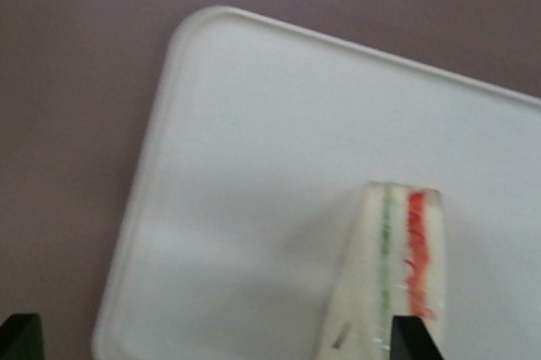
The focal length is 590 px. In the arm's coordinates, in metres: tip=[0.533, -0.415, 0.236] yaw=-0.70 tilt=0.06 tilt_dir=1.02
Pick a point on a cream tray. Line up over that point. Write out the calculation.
Cream tray: at (262, 156)
Spot straight below the gripper: (248, 178)
Offset right in the picture ≈ 0.009 m
Offset up in the picture ≈ 0.014 m
Picture right, in the arm's axes = (cos(yaw), sin(yaw)) = (cos(-0.70), sin(-0.70)) = (0.765, -0.644)
Picture up, in the arm's axes = (-sin(yaw), cos(yaw)) = (0.644, 0.765)
Move = offset right · picture right + offset up · picture up = 0.009 · (0.765, -0.644) + 0.014 · (0.644, 0.765) = (0.016, 0.005) m
New position = tip + move = (0.533, -0.415) + (0.016, 0.005) = (0.549, -0.410) m
Length of the move = √(0.016² + 0.005²) = 0.017 m
Already lined up (within 0.02 m)? 0.017 < 0.02, so yes
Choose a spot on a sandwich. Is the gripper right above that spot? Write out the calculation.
Sandwich: at (393, 281)
Spot straight below the gripper: (248, 178)
Offset right in the picture ≈ 0.086 m
Offset up in the picture ≈ -0.053 m
Picture right, in the arm's axes = (cos(yaw), sin(yaw)) = (cos(-0.70), sin(-0.70)) = (0.765, -0.644)
Picture up, in the arm's axes = (-sin(yaw), cos(yaw)) = (0.644, 0.765)
Move = offset right · picture right + offset up · picture up = 0.086 · (0.765, -0.644) + (-0.053) · (0.644, 0.765) = (0.032, -0.096) m
New position = tip + move = (0.533, -0.415) + (0.032, -0.096) = (0.565, -0.511) m
Length of the move = √(0.032² + (-0.096)²) = 0.101 m
Lined up (within 0.02 m)? 0.101 ≥ 0.02, so no
